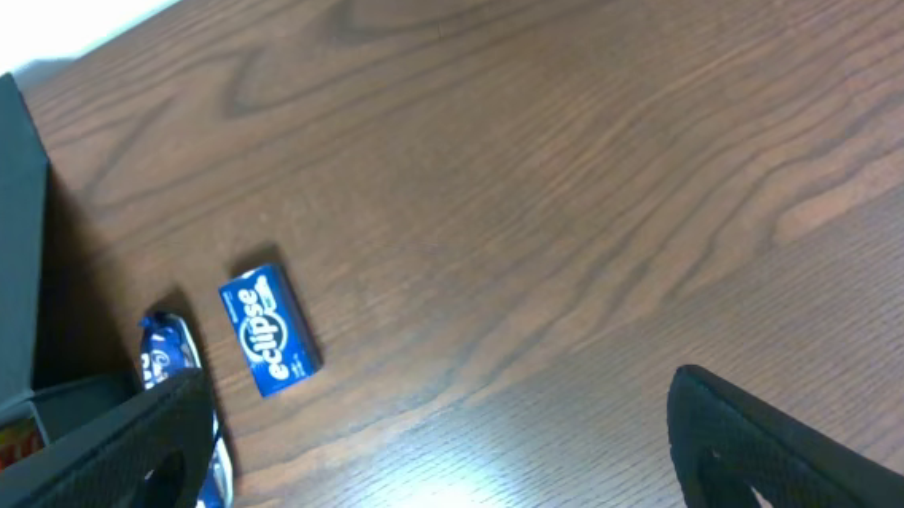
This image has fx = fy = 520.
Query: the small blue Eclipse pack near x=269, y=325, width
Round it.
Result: 4 centimetres
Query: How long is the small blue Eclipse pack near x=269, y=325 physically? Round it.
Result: 8 centimetres
